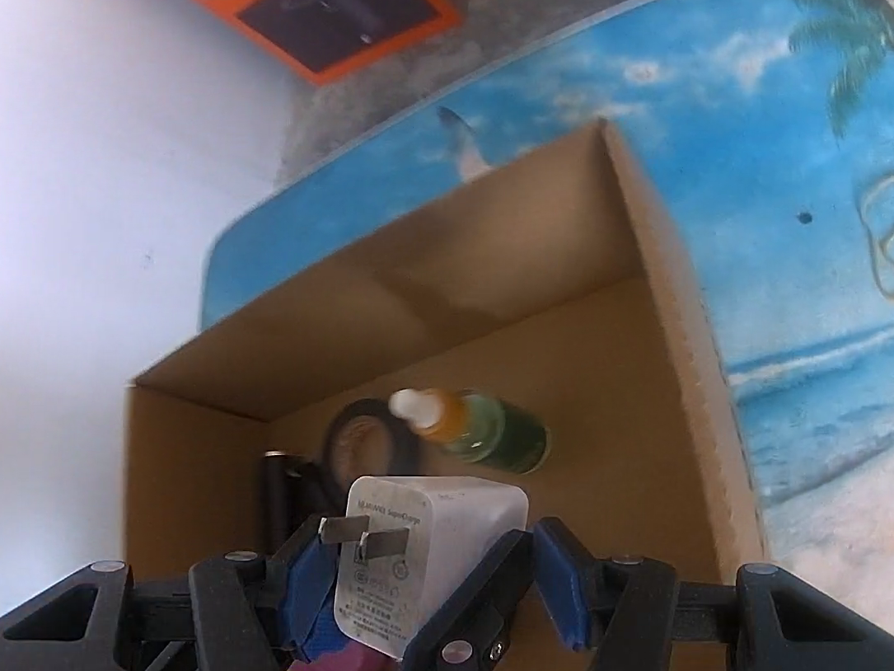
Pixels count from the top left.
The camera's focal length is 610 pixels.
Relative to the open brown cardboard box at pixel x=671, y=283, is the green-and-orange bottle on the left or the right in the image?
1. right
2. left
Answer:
2.
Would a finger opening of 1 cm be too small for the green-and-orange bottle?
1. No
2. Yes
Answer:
2.
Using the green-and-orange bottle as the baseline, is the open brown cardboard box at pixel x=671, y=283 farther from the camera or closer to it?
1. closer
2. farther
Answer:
1.
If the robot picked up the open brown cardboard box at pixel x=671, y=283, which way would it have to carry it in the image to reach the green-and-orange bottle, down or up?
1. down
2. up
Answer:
1.
